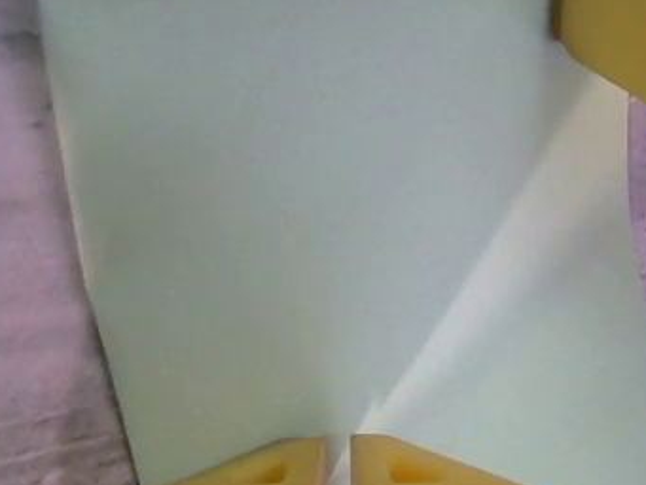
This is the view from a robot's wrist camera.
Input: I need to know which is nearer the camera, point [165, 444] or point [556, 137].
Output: point [165, 444]
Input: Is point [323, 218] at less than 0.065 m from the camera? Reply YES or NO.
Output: NO
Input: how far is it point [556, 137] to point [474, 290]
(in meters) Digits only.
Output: 0.027
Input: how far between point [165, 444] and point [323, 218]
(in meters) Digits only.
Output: 0.029
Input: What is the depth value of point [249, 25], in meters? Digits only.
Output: 0.069
